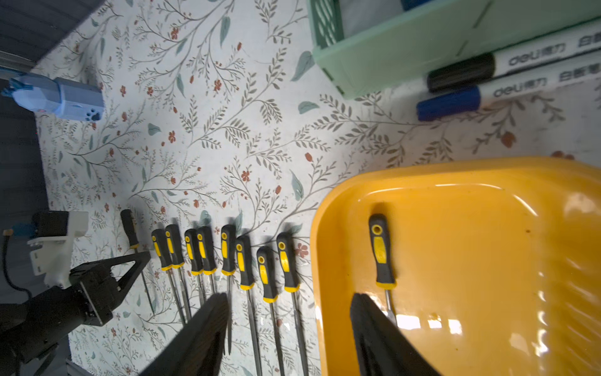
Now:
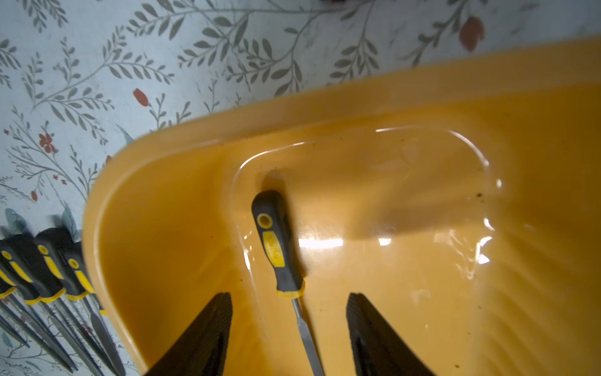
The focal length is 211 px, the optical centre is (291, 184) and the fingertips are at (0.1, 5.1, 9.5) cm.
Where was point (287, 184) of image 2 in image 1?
[390, 212]
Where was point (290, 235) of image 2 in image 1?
[390, 243]
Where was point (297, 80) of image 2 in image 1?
[402, 155]
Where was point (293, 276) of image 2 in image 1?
[390, 272]
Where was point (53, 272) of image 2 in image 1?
[222, 252]
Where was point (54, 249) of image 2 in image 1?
[230, 237]
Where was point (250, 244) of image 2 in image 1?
[361, 247]
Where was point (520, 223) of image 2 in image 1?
[559, 251]
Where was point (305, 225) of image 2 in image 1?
[400, 240]
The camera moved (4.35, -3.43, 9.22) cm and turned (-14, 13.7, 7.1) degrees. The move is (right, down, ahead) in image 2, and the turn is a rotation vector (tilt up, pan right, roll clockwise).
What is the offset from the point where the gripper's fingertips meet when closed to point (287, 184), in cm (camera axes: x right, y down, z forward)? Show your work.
Same point in image 1: (390, 212)
Lens distortion: small
Without the rotation = (390, 212) rotated by (14, -13.7, -7.1) degrees = (333, 151)
Shift in x = 333 − 287 = 46 px
Pixels from centre = 333 − 291 = 42 px
Depth = (focal length × move right − pixels from centre × move ahead) ÷ shift = (211 × 4.35 − 42 × 9.22) ÷ 46 = (917.85 − 387.24) ÷ 46 = 530.61 ÷ 46 = 11.5 cm
Right of the camera = (x − centre x) × depth ÷ focal length = (287 − 291) × 11.5 ÷ 211 = -0.2 cm
Down from the camera = (y − centre y) × depth ÷ focal length = (184 − 184) × 11.5 ÷ 211 = 0.0 cm
From the fingertips = (right, down, depth) − fingertips = (-0.2, 0.0, 11.5) − (0.1, 5.1, 9.5) = (-0.3, -5.1, 2.0) cm
Would closing now pinch that exact spot? no
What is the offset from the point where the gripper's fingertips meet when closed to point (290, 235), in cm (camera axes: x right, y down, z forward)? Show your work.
Same point in image 1: (390, 243)
Lens distortion: small
Without the rotation = (390, 243) rotated by (14, -13.7, -7.1) degrees = (334, 179)
Shift in y = 179 − 235 = -56 px
Pixels from centre = 179 − 184 = -5 px
Depth = (focal length × move down − pixels from centre × move ahead) ÷ shift = (211 × (-3.43) − (-5) × 9.22) ÷ (-56) = (-723.73 − (-46.1)) ÷ (-56) = -677.63 ÷ (-56) = 12.1 cm
Right of the camera ≈ 0.0 cm
Down from the camera ≈ 2.7 cm
From the fingertips = (right, down, depth) − fingertips = (0.0, 2.7, 12.1) − (0.1, 5.1, 9.5) = (-0.1, -2.4, 2.6) cm
Would closing now pinch that exact spot? no
